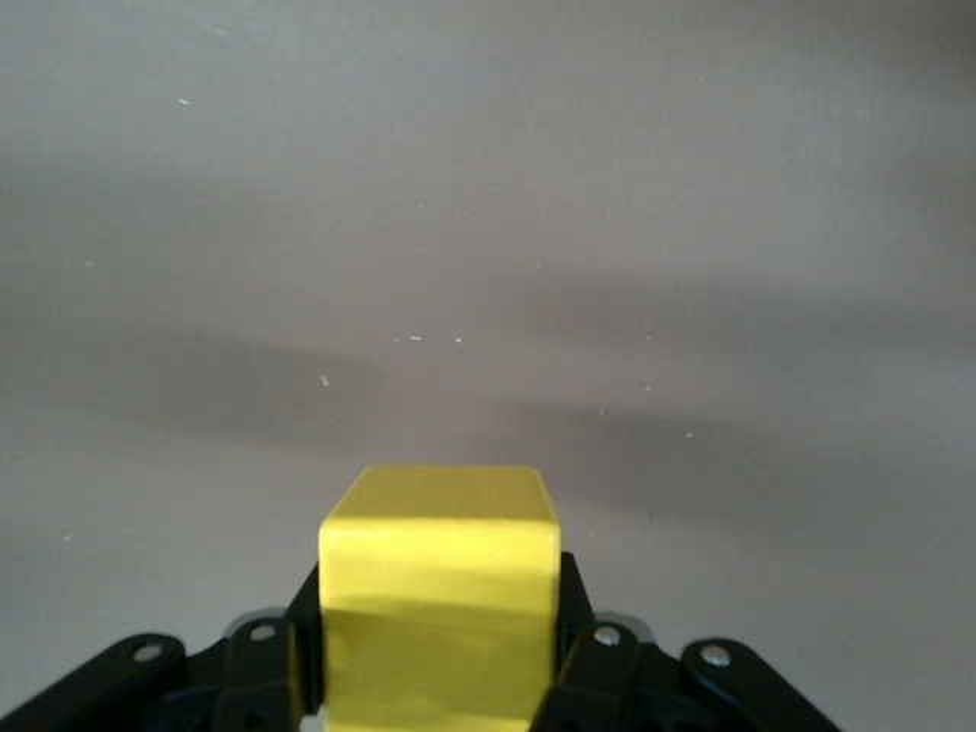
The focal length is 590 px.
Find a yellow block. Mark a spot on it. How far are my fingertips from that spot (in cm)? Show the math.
Where the fingertips would meet: at (453, 583), depth ≈ 16.4 cm
Yellow block: at (438, 555), depth ≈ 12.3 cm
Forward = object depth - fingertip depth = 12.3 - 16.4 = -4.1 cm
Right of the fingertips ≈ 0.0 cm
Down from the fingertips ≈ -2.1 cm
Distance = √(forward² + right² + down²) = √((-4.1)² + 0.0² + (-2.1)²) = 4.6 cm
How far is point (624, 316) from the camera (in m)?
0.29
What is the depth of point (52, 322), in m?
0.30
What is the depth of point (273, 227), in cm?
28.1
